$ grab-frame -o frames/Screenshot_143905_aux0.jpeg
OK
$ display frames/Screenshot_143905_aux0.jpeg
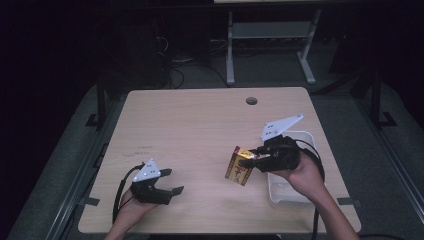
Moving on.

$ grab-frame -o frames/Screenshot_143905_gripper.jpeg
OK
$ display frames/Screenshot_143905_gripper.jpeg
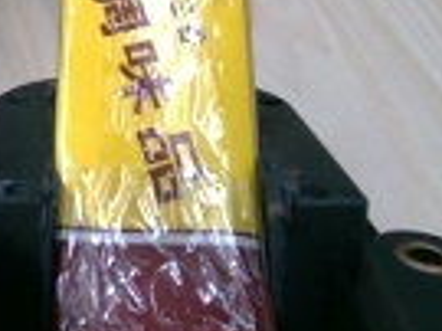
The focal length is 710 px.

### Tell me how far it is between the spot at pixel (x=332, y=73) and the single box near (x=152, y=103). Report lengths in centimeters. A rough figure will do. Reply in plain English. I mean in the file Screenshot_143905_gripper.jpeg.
My estimate is 25 cm.

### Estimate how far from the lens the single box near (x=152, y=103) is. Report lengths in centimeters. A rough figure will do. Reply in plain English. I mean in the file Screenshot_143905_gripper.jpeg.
It's roughly 9 cm from the lens.

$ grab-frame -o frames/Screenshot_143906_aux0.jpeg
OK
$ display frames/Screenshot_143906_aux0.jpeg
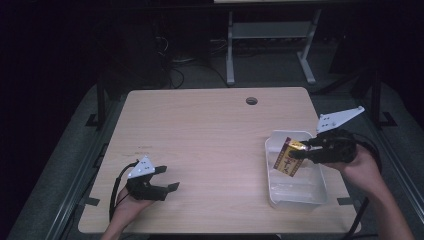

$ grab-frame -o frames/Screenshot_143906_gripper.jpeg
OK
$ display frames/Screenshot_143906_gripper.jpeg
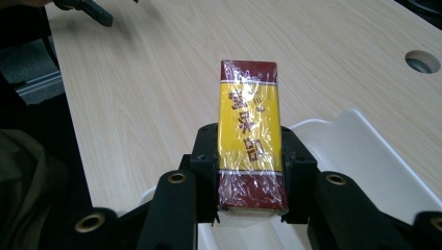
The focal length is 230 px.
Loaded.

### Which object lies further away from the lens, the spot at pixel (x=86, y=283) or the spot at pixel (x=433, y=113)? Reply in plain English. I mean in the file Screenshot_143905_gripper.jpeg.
The spot at pixel (x=433, y=113) lies farther out.

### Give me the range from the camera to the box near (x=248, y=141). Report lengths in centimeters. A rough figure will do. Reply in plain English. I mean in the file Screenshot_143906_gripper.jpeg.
I'd estimate 8 cm.

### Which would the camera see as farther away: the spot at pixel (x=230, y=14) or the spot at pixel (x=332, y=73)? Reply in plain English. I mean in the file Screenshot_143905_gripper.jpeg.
the spot at pixel (x=332, y=73)

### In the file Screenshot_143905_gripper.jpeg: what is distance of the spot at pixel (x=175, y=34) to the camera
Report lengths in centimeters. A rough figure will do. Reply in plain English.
9 cm, roughly.

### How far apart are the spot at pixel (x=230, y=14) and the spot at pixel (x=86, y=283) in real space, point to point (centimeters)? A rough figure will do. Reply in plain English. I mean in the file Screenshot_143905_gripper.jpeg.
The distance is about 4 cm.

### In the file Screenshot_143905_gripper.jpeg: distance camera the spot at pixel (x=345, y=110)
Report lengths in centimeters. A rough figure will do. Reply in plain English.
The depth is 32 cm.

